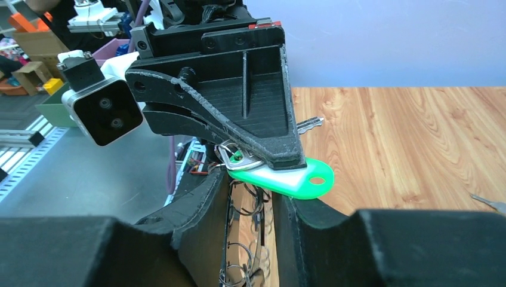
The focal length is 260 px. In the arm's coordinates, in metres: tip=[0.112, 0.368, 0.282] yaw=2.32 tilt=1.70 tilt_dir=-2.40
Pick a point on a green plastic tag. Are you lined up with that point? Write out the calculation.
Green plastic tag: pixel (302, 183)
Spot straight below the gripper: (240, 173)
Offset right in the picture ≈ 0.029 m
Offset up in the picture ≈ -0.035 m
Picture right, in the arm's axes = (cos(yaw), sin(yaw)) = (cos(2.32), sin(2.32)) = (-0.681, 0.732)
Picture up, in the arm's axes = (-sin(yaw), cos(yaw)) = (-0.732, -0.681)
Move = offset right × picture right + offset up × picture up = 0.029 × (-0.681, 0.732) + (-0.035) × (-0.732, -0.681) = (0.006, 0.045) m
Goal = tip + move = (0.112, 0.368) + (0.006, 0.045) = (0.118, 0.413) m
Length of the move = √(0.006² + 0.045²) = 0.045 m
Lined up (within 0.02 m)? 0.045 ≥ 0.02, so no
